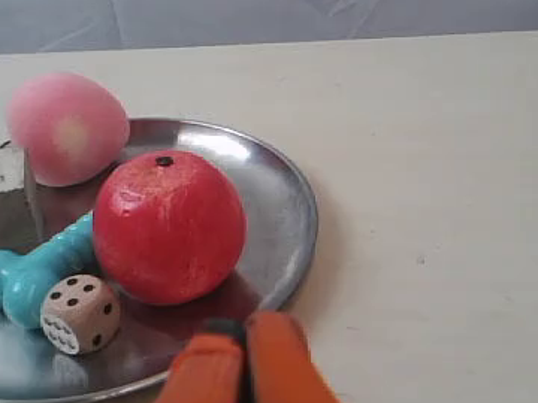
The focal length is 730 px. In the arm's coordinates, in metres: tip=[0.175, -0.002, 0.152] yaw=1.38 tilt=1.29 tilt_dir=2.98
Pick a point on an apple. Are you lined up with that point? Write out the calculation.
Apple: pixel (169, 227)
Spot straight below the gripper: below the picture
Gap right in the picture ≈ -0.047 m
Gap up in the picture ≈ 0.193 m
Picture right, in the arm's axes = (cos(yaw), sin(yaw)) = (cos(1.38), sin(1.38)) = (0.190, 0.982)
Picture up, in the arm's axes = (-sin(yaw), cos(yaw)) = (-0.982, 0.190)
Move = gap right × picture right + gap up × picture up = -0.047 × (0.190, 0.982) + 0.193 × (-0.982, 0.190) = (-0.198, -0.009) m
Target = tip + move = (0.175, -0.002) + (-0.198, -0.009) = (-0.023, -0.011) m
Distance to move = √((-0.198)² + (-0.009)²) = 0.198 m
Lined up (within 0.02 m)? 0.198 ≥ 0.02, so no
